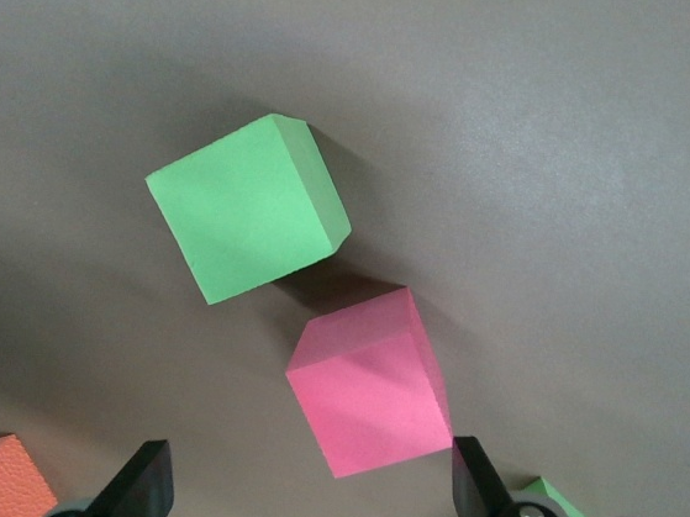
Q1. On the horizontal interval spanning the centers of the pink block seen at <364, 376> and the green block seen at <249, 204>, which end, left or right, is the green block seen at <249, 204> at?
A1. left

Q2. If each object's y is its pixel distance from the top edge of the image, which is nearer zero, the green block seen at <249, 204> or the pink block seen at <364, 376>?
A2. the green block

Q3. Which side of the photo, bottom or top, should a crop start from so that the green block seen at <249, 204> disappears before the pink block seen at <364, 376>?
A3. top

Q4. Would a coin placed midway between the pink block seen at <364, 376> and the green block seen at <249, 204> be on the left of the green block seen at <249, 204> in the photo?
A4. no

